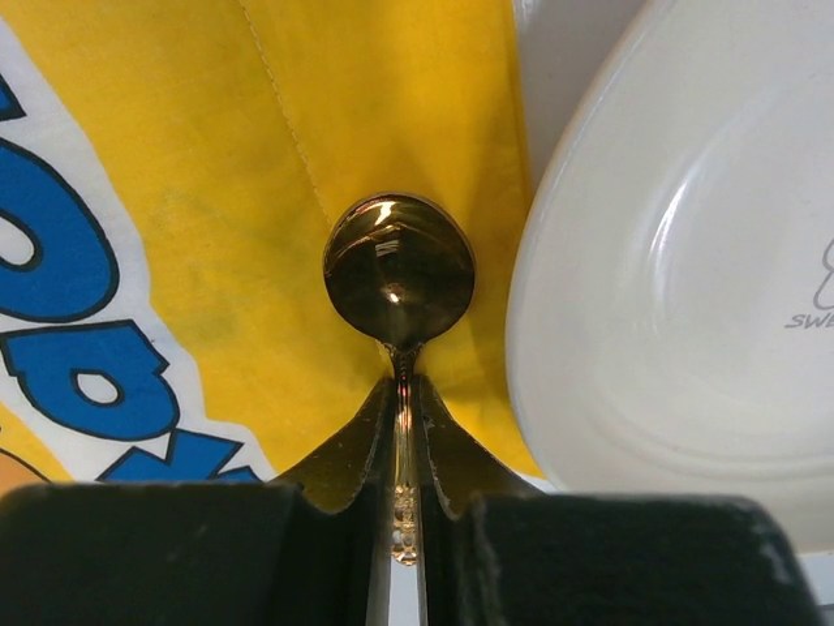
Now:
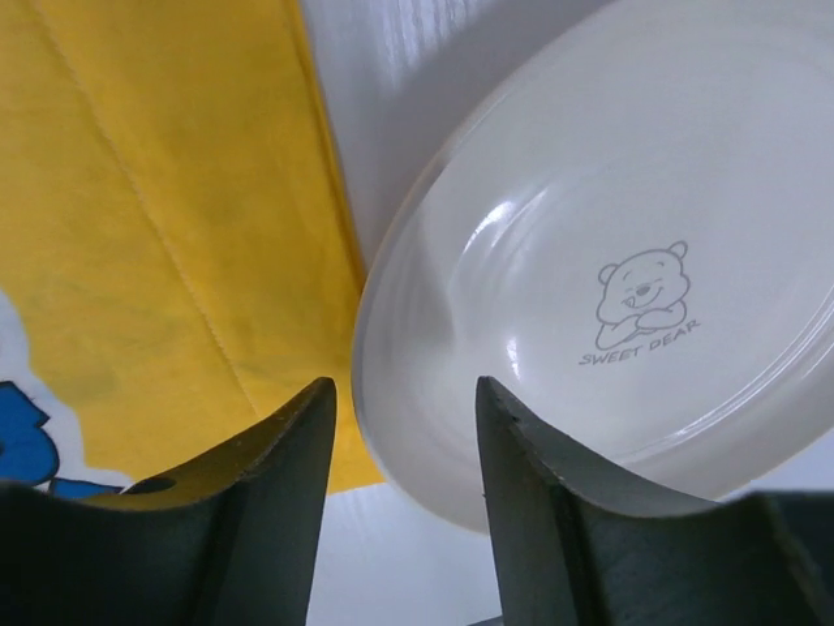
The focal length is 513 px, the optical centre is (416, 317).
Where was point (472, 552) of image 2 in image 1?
hidden
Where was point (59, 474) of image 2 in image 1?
[179, 425]
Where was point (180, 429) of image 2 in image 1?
[303, 384]
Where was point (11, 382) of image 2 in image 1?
[131, 321]
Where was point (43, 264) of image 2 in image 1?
[166, 176]
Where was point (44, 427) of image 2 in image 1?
[164, 374]
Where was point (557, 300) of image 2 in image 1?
[776, 237]
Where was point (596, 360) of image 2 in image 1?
[810, 323]
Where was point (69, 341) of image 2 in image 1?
[191, 272]
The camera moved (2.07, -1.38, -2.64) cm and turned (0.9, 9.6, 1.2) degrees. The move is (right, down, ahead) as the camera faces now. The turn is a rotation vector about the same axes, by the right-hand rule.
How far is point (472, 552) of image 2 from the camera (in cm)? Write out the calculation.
Same point in image 1: hidden, so can't triangulate
Depth by eye ≈ 24.1 cm
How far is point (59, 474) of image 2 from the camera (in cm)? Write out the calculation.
Same point in image 1: (179, 425)
Lens distortion: small
With the camera's turn undone = (179, 425) rotated by (-0.9, -9.6, -1.2) degrees = (66, 451)
Parallax in y = 451 - 474 = -23 px
Pixels from centre = 451 - 317 = 134 px
Depth = (focal length * move down - pixels from centre * move ahead) / parallax = (513 * (-1.38) - 134 * (-2.64)) / (-23) = (-707.94 - (-353.76)) / (-23) = -354.18 / (-23) = 15.4 cm
